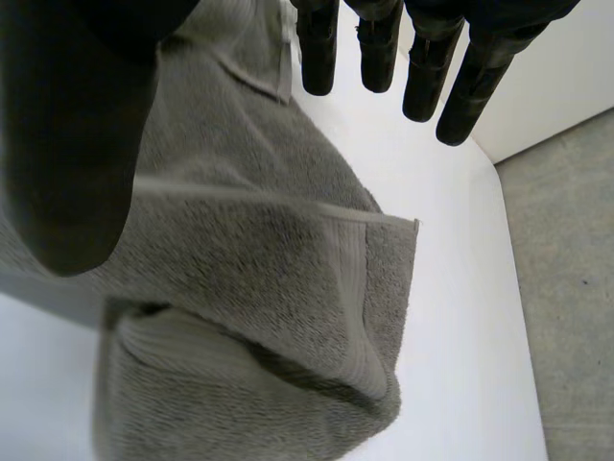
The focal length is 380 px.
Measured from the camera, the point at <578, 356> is 0.551 m away.
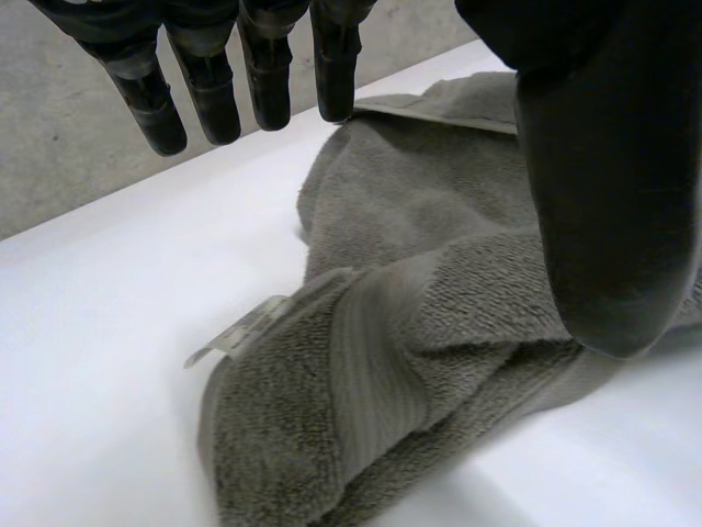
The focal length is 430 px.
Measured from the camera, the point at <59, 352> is 0.319 m away.
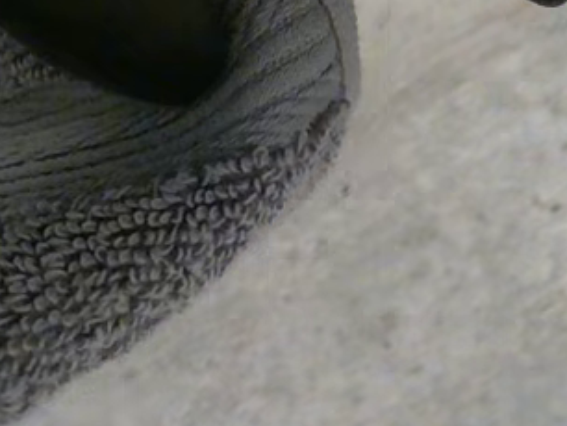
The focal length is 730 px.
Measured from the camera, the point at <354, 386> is 0.633 m away.
